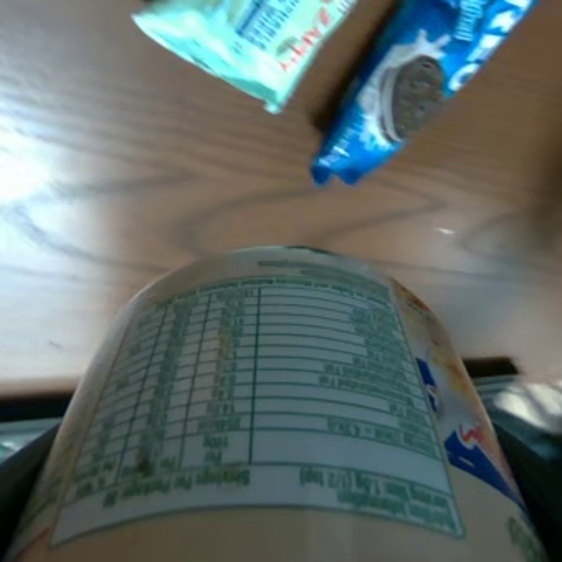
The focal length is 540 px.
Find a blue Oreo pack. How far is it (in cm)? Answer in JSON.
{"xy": [465, 2], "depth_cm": 25.8}
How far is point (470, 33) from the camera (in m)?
0.27
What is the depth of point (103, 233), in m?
0.31
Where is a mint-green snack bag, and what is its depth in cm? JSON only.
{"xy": [245, 19], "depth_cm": 23.0}
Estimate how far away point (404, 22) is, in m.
0.27
